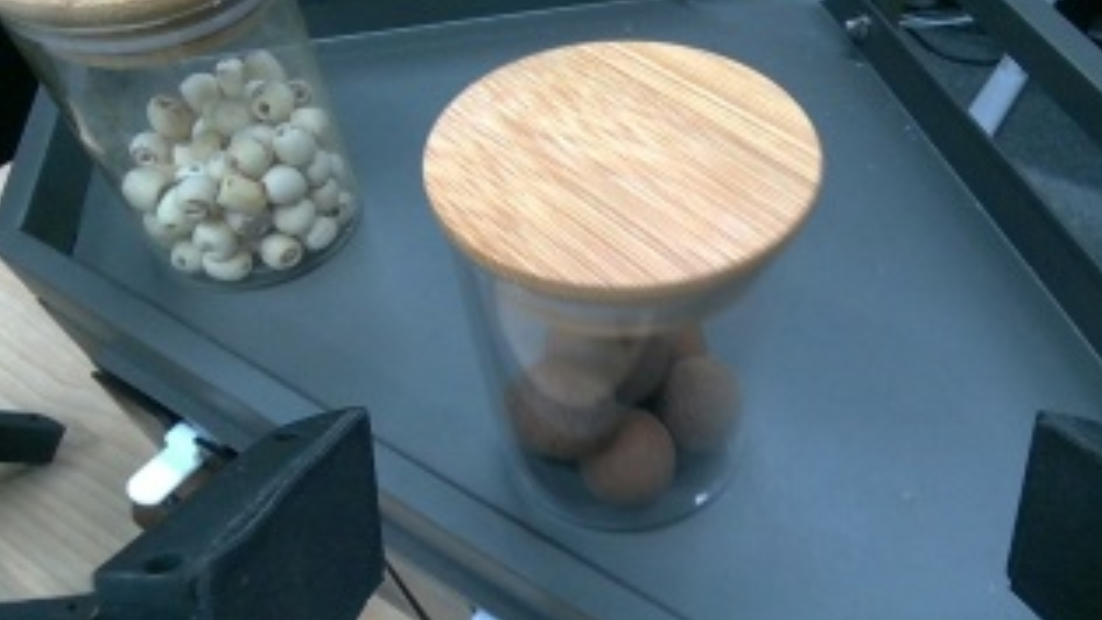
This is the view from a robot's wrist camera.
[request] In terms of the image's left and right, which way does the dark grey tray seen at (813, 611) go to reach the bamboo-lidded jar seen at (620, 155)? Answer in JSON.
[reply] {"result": "left"}
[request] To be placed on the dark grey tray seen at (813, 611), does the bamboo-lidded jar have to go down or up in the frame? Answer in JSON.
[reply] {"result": "down"}
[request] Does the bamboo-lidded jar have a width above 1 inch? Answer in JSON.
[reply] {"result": true}
